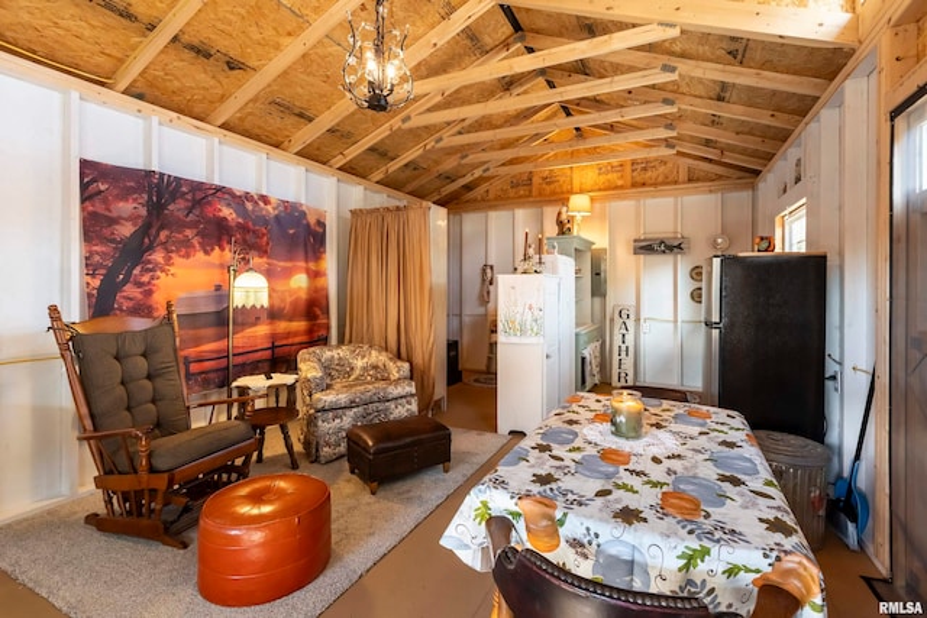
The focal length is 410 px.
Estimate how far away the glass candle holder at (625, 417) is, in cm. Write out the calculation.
Endpoints: (627, 389), (627, 439)
Real span ≈ 19.8 cm
Span in pixels = 439 − 389 = 50 px
Distance = focal length × real span / span in pixels = 410 × 19.8 / 50 = 162.4 cm
